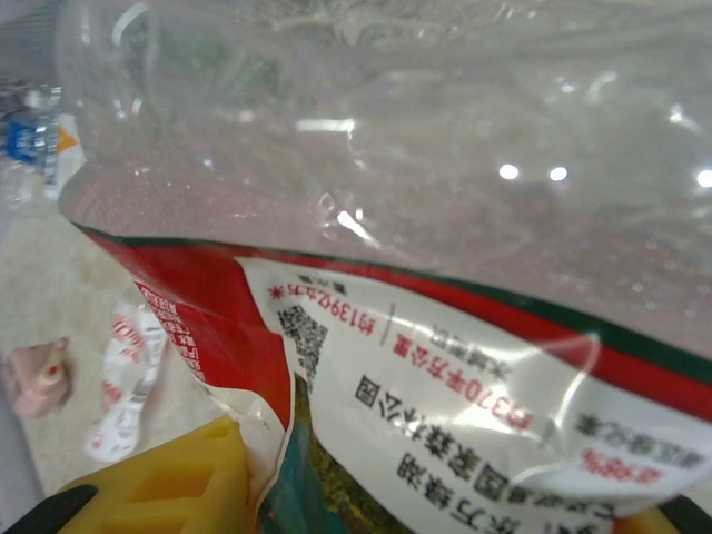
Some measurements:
Between pixel <125, 343> and pixel <19, 194>, the more distant from the lens is pixel <19, 194>.
Between pixel <97, 333> and pixel <241, 448>, the more distant from the lens is pixel <97, 333>.
Between pixel <124, 297> and pixel <2, 282>, the more distant from the lens is pixel <2, 282>.
The distance from the camera to pixel <39, 443> is 693 mm.
The estimated distance from pixel <97, 333> to pixel <2, 282> is 317 mm.
